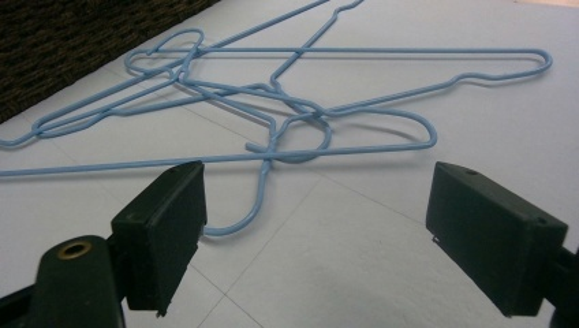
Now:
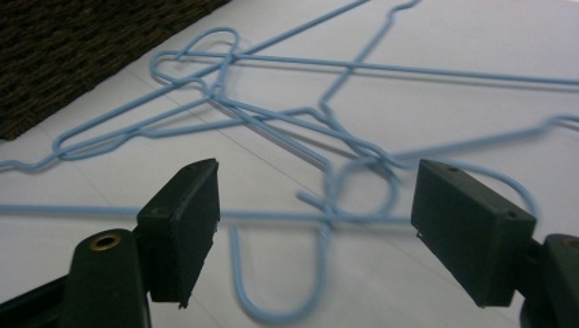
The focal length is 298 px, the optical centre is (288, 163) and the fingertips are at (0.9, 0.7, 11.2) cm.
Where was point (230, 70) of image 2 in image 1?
[196, 61]
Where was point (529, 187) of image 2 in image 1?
[435, 124]
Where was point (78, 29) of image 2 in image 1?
[60, 29]
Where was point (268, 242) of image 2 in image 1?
[217, 182]
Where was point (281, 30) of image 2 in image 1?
[243, 30]
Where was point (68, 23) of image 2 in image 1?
[51, 24]
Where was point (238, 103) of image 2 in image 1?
[199, 81]
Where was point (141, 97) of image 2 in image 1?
[115, 86]
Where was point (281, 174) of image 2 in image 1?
[233, 133]
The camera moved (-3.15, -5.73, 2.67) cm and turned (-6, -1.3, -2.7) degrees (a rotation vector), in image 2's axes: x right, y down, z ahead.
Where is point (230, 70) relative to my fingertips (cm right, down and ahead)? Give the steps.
Same point in image 1: (196, 61)
Lens distortion: small
With the camera's turn undone = (196, 61) rotated by (6, 1.3, 2.7) degrees = (205, 21)
Parallax in y = 21 - 70 = -49 px
Pixels from centre = 21 - 163 = -142 px
Depth = (focal length * move down - pixels from centre * move ahead) / parallax = (298 * (-5.73) - (-142) * 2.67) / (-49) = (-1707.54 - (-379.14)) / (-49) = -1328.4 / (-49) = 27.1 cm
Right of the camera = (x - centre x) * depth / focal length = (230 - 288) * 27.1 / 298 = -5.3 cm
Down from the camera = (y - centre y) * depth / focal length = (70 - 163) * 27.1 / 298 = -8.5 cm
From the fingertips = (right, down, depth) - fingertips = (-5.3, -8.5, 27.1) - (0.9, 0.7, 11.2) = (-6.2, -9.2, 15.9) cm
Between the fingers? no
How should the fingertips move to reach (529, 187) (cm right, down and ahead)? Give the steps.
Same point in image 1: (435, 124)
Lens distortion: small
With the camera's turn undone = (435, 124) rotated by (6, 1.3, 2.7) degrees = (449, 98)
Parallax in y = 98 - 187 = -89 px
Pixels from centre = 98 - 163 = -65 px
Depth = (focal length * move down - pixels from centre * move ahead) / parallax = (298 * (-5.73) - (-65) * 2.67) / (-89) = (-1707.54 - (-173.55)) / (-89) = -1533.99 / (-89) = 17.2 cm
Right of the camera = (x - centre x) * depth / focal length = (529 - 288) * 17.2 / 298 = 13.9 cm
Down from the camera = (y - centre y) * depth / focal length = (187 - 163) * 17.2 / 298 = 1.4 cm
From the fingertips = (right, down, depth) - fingertips = (13.9, 1.4, 17.2) - (0.9, 0.7, 11.2) = (13.0, 0.7, 6.0) cm
Between the fingers? no
